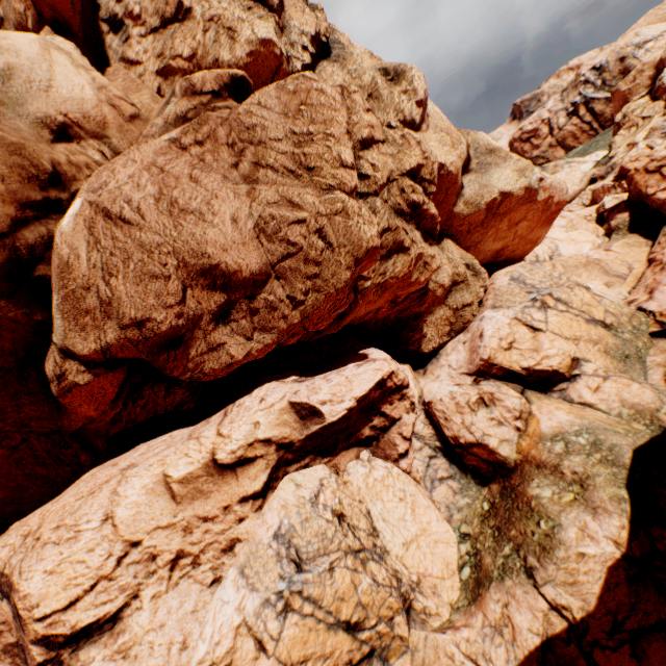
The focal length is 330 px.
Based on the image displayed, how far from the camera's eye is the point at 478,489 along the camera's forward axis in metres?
14.6

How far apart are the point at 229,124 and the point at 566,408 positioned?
51.1 ft

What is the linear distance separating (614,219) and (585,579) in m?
23.0

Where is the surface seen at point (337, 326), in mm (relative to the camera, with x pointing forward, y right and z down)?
(12977, 182, -264)

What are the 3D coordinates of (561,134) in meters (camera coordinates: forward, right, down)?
(75.81, 52.00, -45.13)

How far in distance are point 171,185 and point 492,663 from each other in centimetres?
1662

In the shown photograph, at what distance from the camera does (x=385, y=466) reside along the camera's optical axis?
1373 centimetres

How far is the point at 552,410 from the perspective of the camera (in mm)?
12766

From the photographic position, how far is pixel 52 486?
11641mm

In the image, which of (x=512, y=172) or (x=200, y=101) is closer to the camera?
(x=200, y=101)

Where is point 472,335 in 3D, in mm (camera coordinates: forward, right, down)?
(15938, 6699, 125)

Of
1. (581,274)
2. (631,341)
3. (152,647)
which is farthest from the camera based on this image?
(581,274)

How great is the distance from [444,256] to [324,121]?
8721 mm

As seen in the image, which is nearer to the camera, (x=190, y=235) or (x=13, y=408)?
(x=190, y=235)

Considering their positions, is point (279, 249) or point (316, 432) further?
point (316, 432)

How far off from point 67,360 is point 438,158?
50.4 feet

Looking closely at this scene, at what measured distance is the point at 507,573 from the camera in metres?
10.8

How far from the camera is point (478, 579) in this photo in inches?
465

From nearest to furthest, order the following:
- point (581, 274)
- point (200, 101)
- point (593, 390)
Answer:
point (200, 101) → point (593, 390) → point (581, 274)

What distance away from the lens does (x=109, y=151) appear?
461 inches

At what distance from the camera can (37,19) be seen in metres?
11.9

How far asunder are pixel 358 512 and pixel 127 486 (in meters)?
7.40

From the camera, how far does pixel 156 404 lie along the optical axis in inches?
495
